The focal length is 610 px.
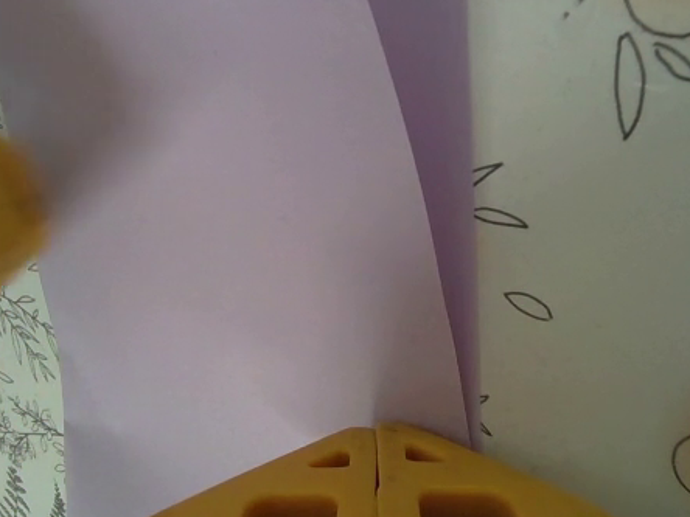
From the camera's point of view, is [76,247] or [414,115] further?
[76,247]

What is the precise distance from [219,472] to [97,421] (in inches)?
1.53

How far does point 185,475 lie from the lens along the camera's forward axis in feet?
0.415

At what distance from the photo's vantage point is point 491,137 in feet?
0.226

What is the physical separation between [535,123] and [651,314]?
0.080 ft

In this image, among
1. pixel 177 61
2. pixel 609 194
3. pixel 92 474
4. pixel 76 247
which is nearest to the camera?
pixel 609 194

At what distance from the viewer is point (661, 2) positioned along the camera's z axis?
0.055 m

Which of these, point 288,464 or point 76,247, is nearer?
point 288,464

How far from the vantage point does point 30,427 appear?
0.165m

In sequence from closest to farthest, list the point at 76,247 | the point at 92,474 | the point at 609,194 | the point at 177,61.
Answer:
the point at 609,194 → the point at 177,61 → the point at 76,247 → the point at 92,474

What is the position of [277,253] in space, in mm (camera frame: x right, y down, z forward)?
(-10, -1, 93)

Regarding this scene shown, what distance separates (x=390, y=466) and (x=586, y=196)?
4.1cm

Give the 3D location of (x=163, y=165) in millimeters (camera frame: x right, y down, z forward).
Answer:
(-30, -15, 101)

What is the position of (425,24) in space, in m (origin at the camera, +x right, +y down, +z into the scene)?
(0.009, -0.027, 0.069)

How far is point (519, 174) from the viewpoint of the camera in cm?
6.9

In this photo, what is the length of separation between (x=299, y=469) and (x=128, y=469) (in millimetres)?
77

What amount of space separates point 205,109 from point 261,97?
0.45 inches

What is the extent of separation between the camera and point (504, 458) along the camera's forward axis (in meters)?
0.082

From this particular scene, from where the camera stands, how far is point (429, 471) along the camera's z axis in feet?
0.251

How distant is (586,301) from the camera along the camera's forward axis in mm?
69

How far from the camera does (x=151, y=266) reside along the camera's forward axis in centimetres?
11.1
